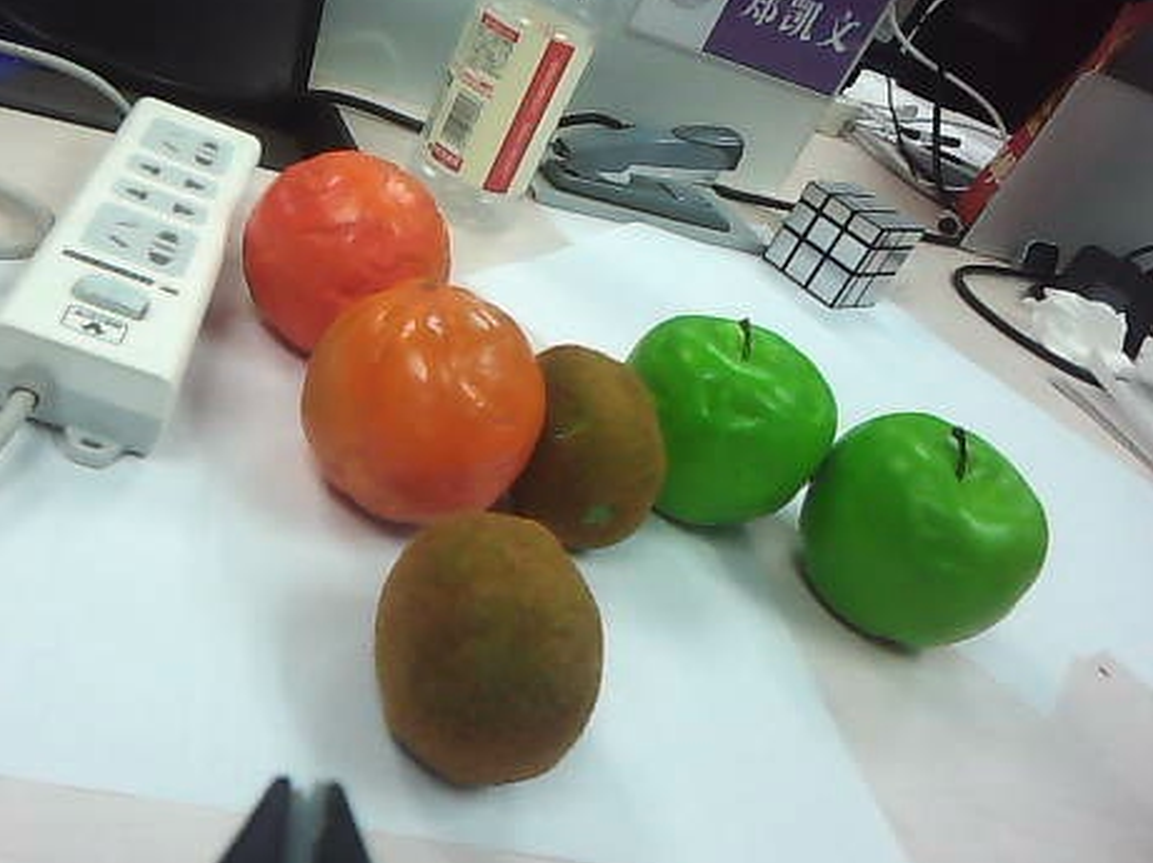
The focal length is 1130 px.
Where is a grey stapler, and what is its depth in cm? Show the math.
Position in the image: (626, 173)
Opposite edges: (647, 220), (668, 130)
Size in the image = √((668 - 647)² + (220 - 130)²) = 92 px
Physical size ≈ 5.6 cm
Depth = focal length × physical size / size in the image = 1130 × 5.6 / 92 = 68.8 cm
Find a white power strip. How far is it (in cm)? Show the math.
Position in the image: (98, 323)
Opposite edges: (41, 249), (204, 314)
Size in the image = √((204 - 41)² + (314 - 249)²) = 175 px
Physical size ≈ 5.4 cm
Depth = focal length × physical size / size in the image = 1130 × 5.4 / 175 = 34.9 cm
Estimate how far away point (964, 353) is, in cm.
72.8
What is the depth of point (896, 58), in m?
1.111
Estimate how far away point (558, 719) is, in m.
0.271
